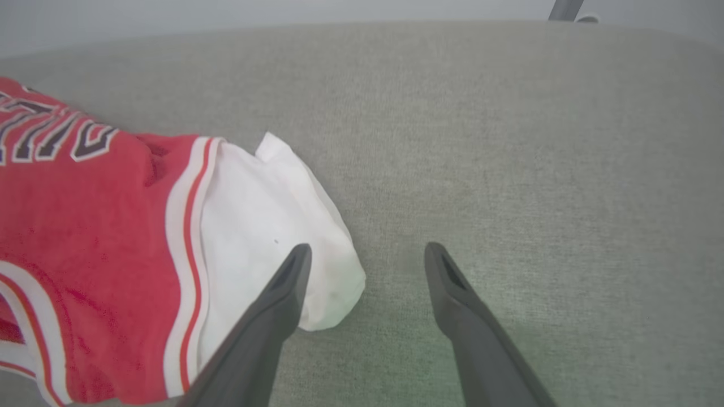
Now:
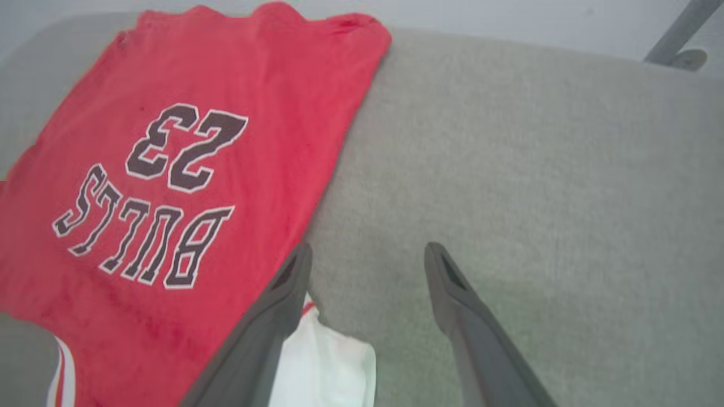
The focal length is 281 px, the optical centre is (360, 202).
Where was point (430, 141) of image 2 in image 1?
[346, 105]
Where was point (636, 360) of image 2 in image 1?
[586, 272]
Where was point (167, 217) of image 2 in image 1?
moved
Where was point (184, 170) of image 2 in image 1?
moved
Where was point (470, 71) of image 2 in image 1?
[379, 41]
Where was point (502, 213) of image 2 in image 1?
[425, 157]
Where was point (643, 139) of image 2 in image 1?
[548, 74]
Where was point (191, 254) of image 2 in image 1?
moved
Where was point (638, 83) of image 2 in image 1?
[536, 31]
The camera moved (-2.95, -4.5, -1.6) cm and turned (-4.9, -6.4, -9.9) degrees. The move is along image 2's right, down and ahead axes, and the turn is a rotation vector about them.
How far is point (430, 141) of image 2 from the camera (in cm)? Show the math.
Match in image 1: (346, 105)
Lens distortion: small
Without the rotation = (346, 105) rotated by (4.9, 6.4, 9.9) degrees = (397, 79)
Parallax in y = 79 - 141 = -62 px
Pixels from centre = 79 - 202 = -123 px
Depth = (focal length · move down - pixels from centre · move ahead) / parallax = (281 · (-4.5) - (-123) · (-1.6)) / (-62) = (-1264.5 - 196.8) / (-62) = -1461.3 / (-62) = 23.6 cm
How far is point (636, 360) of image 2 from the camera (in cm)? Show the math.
Match in image 1: (586, 272)
Lens distortion: too large to triangulate
Depth by eye ≈ 15.6 cm
